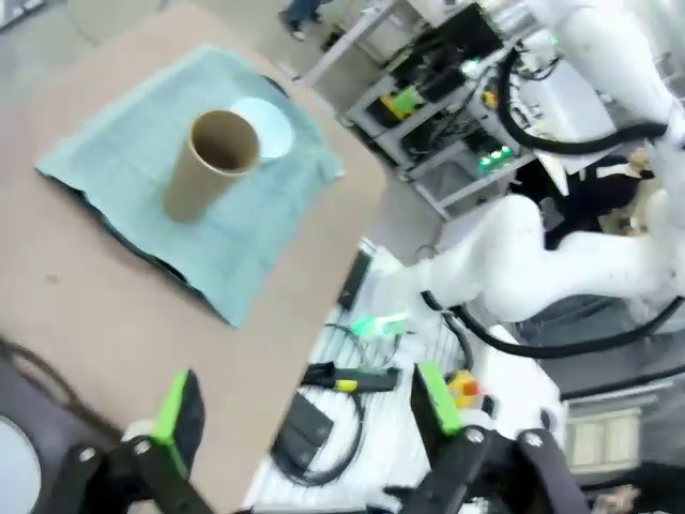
Where along the depth axis is the surface at (338, 193), counting from the camera? Report lengths in metres.
Answer:
0.72 metres.
Next: depth of the surface at (580, 122) minus depth of the surface at (154, 222). Report lengths in metres.
Answer:
1.32 metres.
the surface at (371, 92) further from lens than the surface at (532, 364)
True or false?
Answer:
True.
Say the depth of the surface at (399, 222). Report lengths in metres.
Answer:
2.29 metres.
